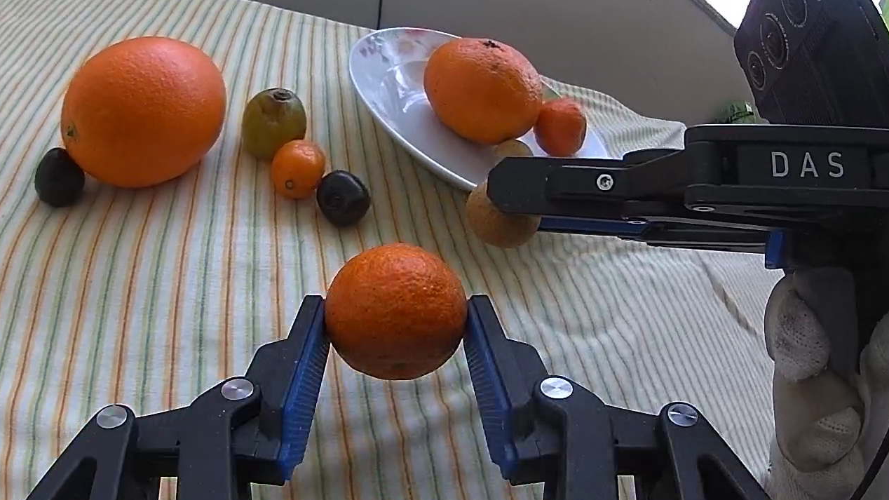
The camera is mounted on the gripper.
> Could you tell me how far apart the green-brown fruit at x=274, y=123 and the mandarin at x=395, y=311 really are?
12.3 centimetres
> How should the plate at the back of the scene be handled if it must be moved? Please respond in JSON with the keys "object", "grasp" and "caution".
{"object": "plate", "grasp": "Hold it securely by the rim and keep it level.", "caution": "Remove the items resting on it first, or move it slowly so that they do not roll off."}
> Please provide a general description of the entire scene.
Assorted fruits, mostly orange in colour along with some dark and greenish-brown ones, are arranged on a striped cloth and a white plate. A black gripper in the foreground holds an orange citrus fruit between its two jaws. A second black gripper device, marked with the letters "DAS", reaches in from the right, with a white-gloved hand beneath it.
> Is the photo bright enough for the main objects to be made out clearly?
Yes, the scene is adequately lit and the main objects are clearly visible.
> What does the mandarin at x=395, y=311 measure across?
3.7 centimetres
> Which one's further back, the green-brown fruit at x=274, y=123 or the mandarin at x=395, y=311?
the green-brown fruit
